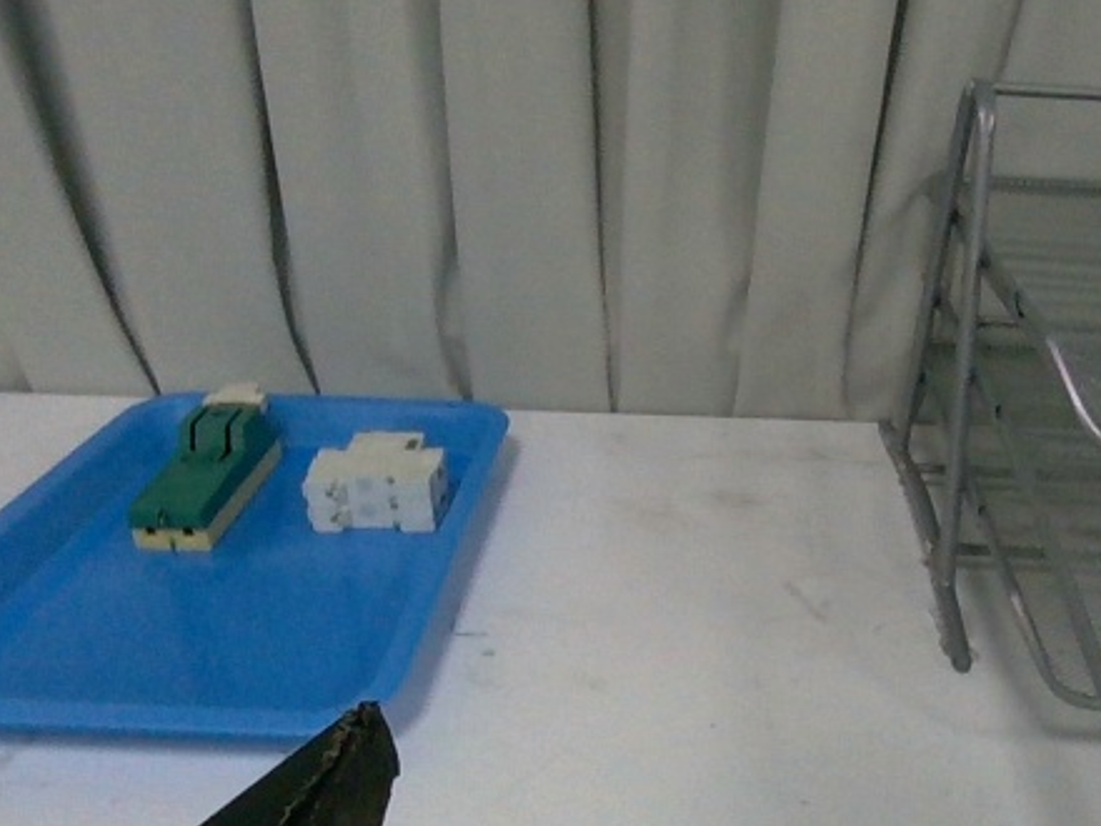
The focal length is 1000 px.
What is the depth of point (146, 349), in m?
0.722
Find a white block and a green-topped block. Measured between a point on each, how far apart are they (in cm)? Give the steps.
White block: pixel (376, 484), depth ≈ 59.5 cm
Green-topped block: pixel (203, 471), depth ≈ 61.4 cm
Difference across the image ≈ 11.4 cm
Depth difference = 61.4 − 59.5 = 1.9 cm
Total distance = √(difference across the image² + depth difference²) = √(11.4² + 1.9²) = 11.6 cm
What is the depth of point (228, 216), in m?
0.664
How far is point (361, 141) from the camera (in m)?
0.631
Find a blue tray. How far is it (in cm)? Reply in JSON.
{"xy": [41, 647], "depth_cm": 51.0}
